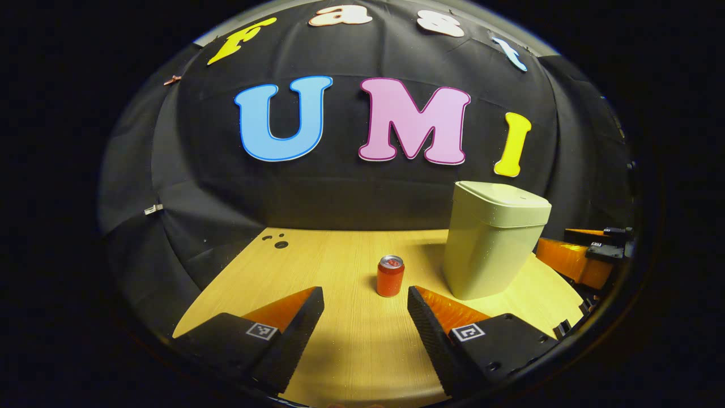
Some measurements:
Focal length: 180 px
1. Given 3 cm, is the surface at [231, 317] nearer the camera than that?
no
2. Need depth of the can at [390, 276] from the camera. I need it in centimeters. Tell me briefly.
Roughly 36.6 cm.
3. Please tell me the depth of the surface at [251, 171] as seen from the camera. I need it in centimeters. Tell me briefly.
Around 54.9 cm.
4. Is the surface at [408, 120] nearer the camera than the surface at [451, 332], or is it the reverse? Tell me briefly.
That's the surface at [451, 332].
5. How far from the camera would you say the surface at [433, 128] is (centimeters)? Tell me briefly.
Looks like 47.9 cm.
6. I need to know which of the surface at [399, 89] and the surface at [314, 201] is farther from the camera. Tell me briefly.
The surface at [314, 201] sits farther back.
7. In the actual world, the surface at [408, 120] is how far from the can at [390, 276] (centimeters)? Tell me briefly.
They're about 48.7 cm apart.
